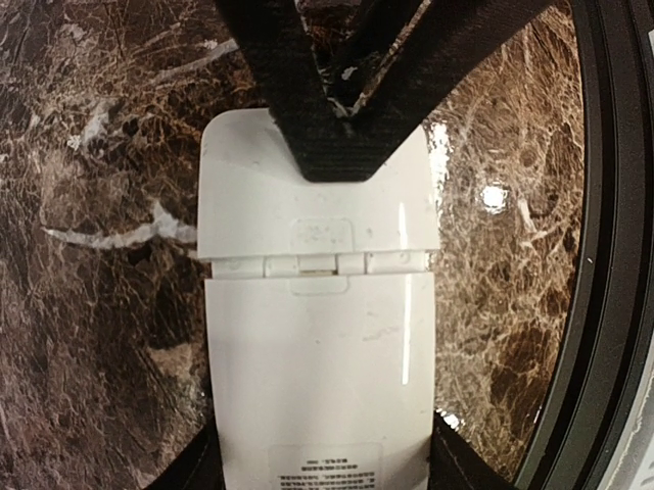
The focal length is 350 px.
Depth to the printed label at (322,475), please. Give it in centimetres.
I'd estimate 7.5 centimetres.
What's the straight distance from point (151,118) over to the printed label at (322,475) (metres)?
Approximately 0.111 metres.
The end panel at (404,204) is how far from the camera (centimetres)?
About 7.8 centimetres from the camera.
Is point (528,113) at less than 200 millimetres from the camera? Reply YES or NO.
YES.
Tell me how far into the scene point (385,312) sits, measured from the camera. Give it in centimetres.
7.8 centimetres from the camera.
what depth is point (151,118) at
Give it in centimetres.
Looks like 9.5 centimetres.
